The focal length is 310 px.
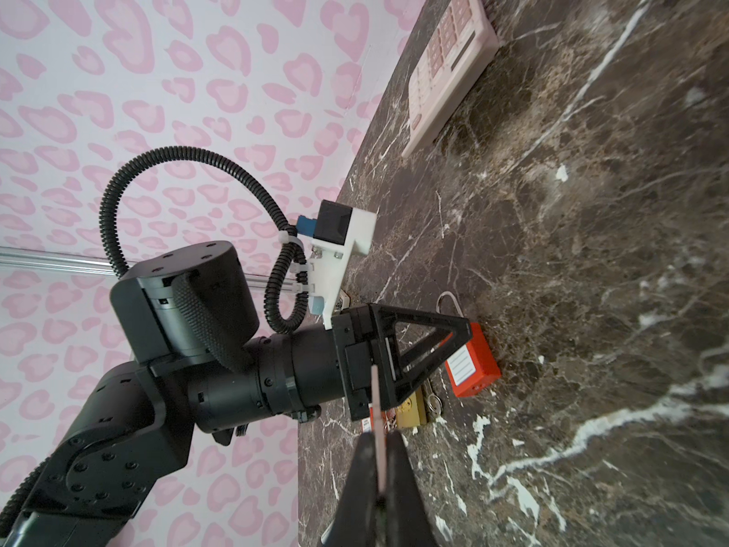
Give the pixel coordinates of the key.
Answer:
[376, 402]

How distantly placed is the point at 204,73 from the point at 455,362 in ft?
1.822

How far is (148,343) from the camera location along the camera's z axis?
0.189 m

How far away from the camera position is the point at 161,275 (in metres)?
0.176

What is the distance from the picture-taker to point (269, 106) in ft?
1.811

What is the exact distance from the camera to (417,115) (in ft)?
1.118

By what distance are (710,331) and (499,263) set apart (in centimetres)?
12.8

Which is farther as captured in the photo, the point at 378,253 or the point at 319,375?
the point at 378,253

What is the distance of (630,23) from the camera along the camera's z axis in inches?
6.86

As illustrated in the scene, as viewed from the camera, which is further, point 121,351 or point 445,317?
point 121,351

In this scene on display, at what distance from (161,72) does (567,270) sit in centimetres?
61.9

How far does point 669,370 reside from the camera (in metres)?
0.143

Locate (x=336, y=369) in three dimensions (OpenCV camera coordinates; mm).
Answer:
(-19, 63, 215)

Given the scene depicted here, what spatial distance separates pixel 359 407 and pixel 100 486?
0.156 metres

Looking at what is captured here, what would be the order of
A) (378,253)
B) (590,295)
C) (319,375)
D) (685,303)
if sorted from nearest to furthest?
(685,303) → (590,295) → (319,375) → (378,253)

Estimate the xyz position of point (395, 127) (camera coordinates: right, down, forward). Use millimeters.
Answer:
(46, -201, 450)

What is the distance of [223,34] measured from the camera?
1.510 ft

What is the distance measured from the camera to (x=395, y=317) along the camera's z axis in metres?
0.212
